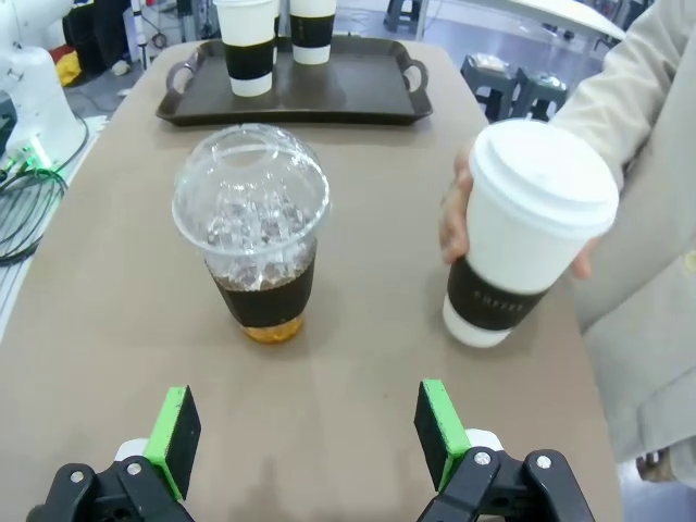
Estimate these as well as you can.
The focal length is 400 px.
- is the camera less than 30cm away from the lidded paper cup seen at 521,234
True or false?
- true
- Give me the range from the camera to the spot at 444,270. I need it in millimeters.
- It's about 352mm away.
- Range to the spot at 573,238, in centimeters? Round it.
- Approximately 17cm.
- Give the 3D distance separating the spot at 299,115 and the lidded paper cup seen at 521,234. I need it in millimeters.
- That's roughly 395mm.
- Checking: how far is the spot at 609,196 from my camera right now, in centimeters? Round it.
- The camera is 16cm from the spot at 609,196.
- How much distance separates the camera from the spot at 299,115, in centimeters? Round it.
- Approximately 50cm.
